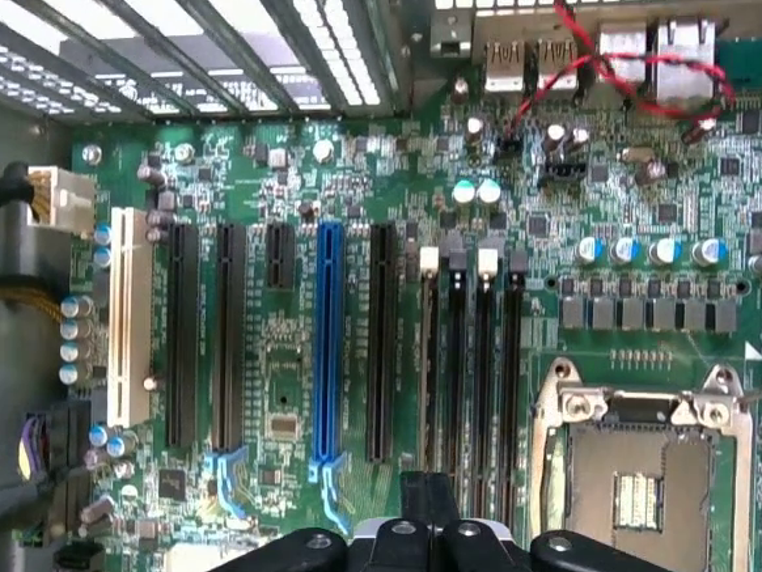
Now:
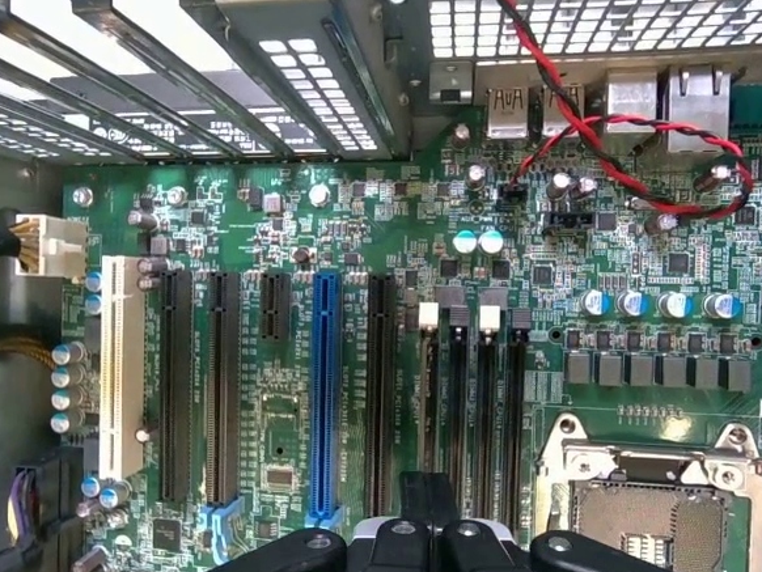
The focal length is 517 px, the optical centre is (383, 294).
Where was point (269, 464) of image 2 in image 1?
[272, 413]
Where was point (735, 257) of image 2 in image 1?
[721, 206]
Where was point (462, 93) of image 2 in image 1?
[462, 45]
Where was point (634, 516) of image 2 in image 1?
[626, 455]
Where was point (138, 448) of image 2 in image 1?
[145, 398]
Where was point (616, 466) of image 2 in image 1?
[608, 408]
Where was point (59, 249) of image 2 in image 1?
[70, 201]
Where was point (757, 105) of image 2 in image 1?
[740, 59]
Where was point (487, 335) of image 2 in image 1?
[485, 281]
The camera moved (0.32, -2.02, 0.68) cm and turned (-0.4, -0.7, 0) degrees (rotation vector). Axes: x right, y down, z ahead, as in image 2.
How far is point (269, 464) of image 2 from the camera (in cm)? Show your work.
Match in image 1: (272, 413)
Lens distortion: small
Without the rotation = (272, 413) rotated by (0.4, 0.7, 0) degrees = (279, 409)
Shift in y = 409 - 464 = -55 px
Pixels from centre = 409 - 294 = 115 px
Depth = (focal length * move down - pixels from centre * move ahead) / shift = (517 * (-2.02) - 115 * 0.68) / (-55) = (-1044.34 - 78.2) / (-55) = -1122.54 / (-55) = 20.4 cm
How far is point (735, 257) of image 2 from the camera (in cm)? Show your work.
Match in image 1: (721, 206)
Lens distortion: small
Without the rotation = (721, 206) rotated by (0.4, 0.7, 0) degrees = (731, 202)
Shift in y = 202 - 257 = -55 px
Pixels from centre = 202 - 294 = -92 px
Depth = (focal length * move down - pixels from centre * move ahead) / shift = (517 * (-2.02) - (-92) * 0.68) / (-55) = (-1044.34 - (-62.56)) / (-55) = -981.78 / (-55) = 17.9 cm
